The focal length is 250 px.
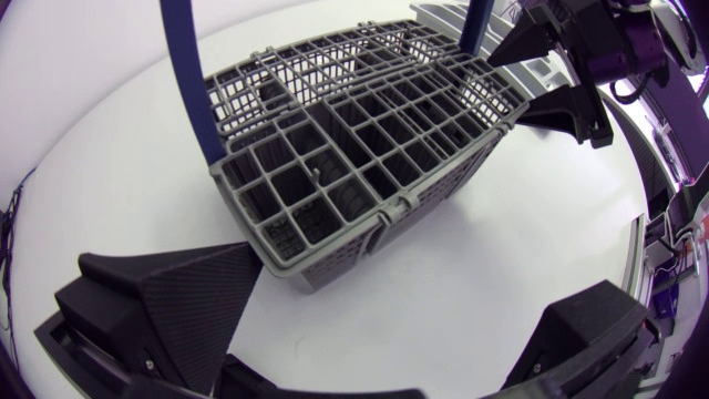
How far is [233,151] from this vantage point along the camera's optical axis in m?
0.120

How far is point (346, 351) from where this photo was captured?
0.168m

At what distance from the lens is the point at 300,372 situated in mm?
156

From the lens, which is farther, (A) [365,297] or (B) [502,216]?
(B) [502,216]

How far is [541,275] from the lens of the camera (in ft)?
0.652

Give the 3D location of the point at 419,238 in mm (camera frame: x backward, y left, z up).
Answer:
(-221, -70, -54)

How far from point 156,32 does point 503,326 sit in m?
0.719

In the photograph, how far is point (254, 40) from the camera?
0.398m

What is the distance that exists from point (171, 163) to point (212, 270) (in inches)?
10.14

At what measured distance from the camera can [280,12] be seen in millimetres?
474

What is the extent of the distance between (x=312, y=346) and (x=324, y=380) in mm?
32

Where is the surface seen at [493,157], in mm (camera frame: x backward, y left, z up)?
(-277, -189, 29)

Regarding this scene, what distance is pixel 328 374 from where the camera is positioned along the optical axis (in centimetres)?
15.7

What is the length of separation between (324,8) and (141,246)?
584 millimetres

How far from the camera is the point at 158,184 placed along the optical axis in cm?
23.5

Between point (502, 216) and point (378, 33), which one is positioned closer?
point (378, 33)

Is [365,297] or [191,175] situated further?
[191,175]

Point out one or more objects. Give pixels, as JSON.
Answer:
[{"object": "basket", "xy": [355, 166]}]
